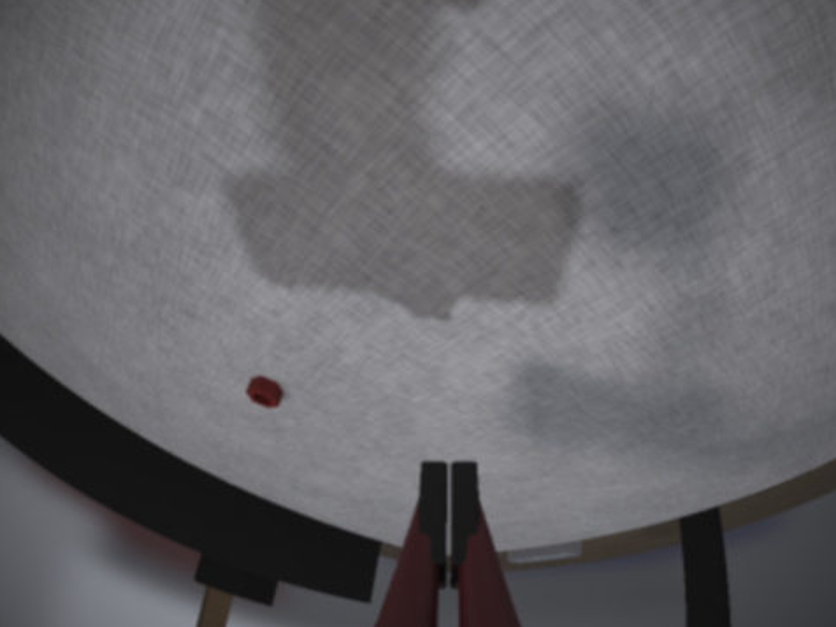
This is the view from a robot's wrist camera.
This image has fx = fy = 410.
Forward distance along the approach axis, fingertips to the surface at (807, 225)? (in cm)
4.1 centimeters

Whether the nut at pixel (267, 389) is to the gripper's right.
no

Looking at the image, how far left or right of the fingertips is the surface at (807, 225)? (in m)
0.134 meters to the right

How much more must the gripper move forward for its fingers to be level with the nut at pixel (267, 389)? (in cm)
9.3 centimeters

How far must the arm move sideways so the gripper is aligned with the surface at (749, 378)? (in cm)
16.2 centimeters to the right

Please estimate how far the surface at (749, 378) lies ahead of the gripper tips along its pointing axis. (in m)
0.064 meters

